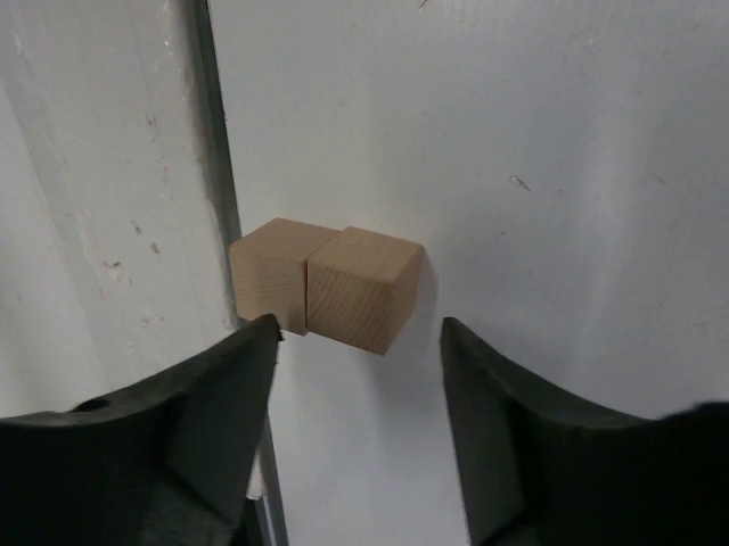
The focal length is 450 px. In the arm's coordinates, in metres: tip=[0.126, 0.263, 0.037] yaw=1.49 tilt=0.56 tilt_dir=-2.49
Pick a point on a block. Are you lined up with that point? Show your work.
Block: at (366, 272)
Going straight down, the gripper lands at: (357, 326)
Offset right in the image ≈ 0.002 m
Offset up in the image ≈ 0.020 m
Image right, in the arm's axes = (cos(yaw), sin(yaw)) = (cos(1.49), sin(1.49)) = (0.081, 0.997)
Image up, in the arm's axes = (-sin(yaw), cos(yaw)) = (-0.997, 0.081)
Move = offset right × image right + offset up × image up = 0.002 × (0.081, 0.997) + 0.020 × (-0.997, 0.081) = (-0.020, 0.004) m
New position = tip + move = (0.126, 0.263) + (-0.020, 0.004) = (0.106, 0.267) m
Distance to move = √((-0.020)² + 0.004²) = 0.02040 m
Lined up (within 0.02 m)? 0.02040 ≥ 0.02, so no
